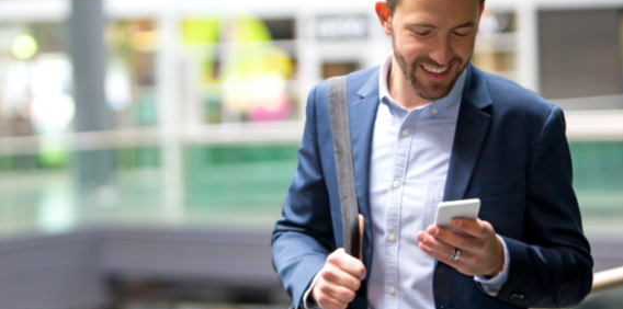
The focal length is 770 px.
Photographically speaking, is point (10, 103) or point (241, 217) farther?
point (10, 103)

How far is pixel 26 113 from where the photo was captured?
18898mm

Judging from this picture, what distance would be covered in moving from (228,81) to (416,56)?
14.3 metres

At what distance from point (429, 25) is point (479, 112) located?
0.22 m

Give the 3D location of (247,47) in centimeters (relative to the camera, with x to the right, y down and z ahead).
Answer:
(-129, -216, 1558)

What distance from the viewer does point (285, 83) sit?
15.5 meters

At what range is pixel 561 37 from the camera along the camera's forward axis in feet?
54.6

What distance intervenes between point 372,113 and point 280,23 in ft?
45.8

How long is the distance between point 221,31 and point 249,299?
5883 mm

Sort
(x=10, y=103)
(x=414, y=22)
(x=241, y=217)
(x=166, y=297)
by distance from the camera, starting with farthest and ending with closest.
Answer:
(x=10, y=103)
(x=166, y=297)
(x=241, y=217)
(x=414, y=22)

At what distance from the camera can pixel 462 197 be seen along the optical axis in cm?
152

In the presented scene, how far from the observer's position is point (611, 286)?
9.40 feet

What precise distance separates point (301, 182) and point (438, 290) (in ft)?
1.27

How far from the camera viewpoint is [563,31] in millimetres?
16558

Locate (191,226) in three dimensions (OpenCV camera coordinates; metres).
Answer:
(-1.41, 0.84, 9.06)

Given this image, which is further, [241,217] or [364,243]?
[241,217]

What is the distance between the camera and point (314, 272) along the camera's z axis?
63.5 inches

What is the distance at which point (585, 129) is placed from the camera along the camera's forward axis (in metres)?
6.94

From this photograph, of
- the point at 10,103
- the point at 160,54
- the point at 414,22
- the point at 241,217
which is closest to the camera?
the point at 414,22

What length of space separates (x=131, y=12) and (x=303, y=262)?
15.1 metres

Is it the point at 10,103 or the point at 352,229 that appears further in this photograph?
the point at 10,103

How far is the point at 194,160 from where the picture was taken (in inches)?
367

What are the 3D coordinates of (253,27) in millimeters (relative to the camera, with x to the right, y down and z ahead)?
(-1154, -2540, 15492)
